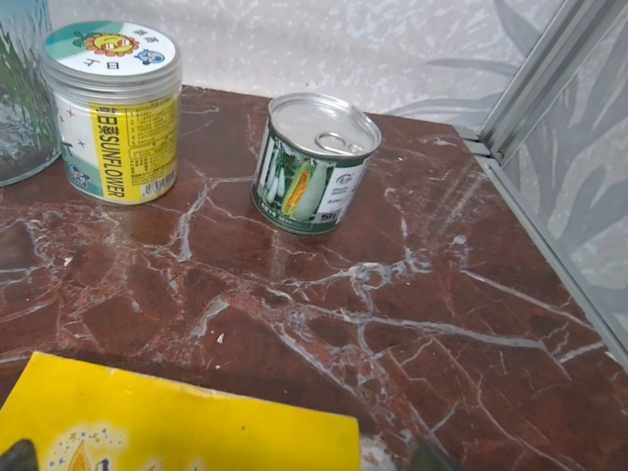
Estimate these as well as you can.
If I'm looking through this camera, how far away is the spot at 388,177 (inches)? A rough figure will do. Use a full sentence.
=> From where the picture was taken, the spot at 388,177 is about 14 inches away.
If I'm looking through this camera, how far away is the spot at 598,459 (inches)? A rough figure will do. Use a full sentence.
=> From where the picture was taken, the spot at 598,459 is about 9 inches away.
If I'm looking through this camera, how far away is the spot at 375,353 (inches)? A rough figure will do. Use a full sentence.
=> From where the picture was taken, the spot at 375,353 is about 9 inches away.
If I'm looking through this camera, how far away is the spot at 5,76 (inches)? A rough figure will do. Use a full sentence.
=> From where the picture was taken, the spot at 5,76 is about 7 inches away.
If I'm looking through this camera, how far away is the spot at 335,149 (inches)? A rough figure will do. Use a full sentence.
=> From where the picture was taken, the spot at 335,149 is about 10 inches away.
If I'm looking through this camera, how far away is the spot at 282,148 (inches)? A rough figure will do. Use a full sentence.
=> From where the picture was taken, the spot at 282,148 is about 9 inches away.
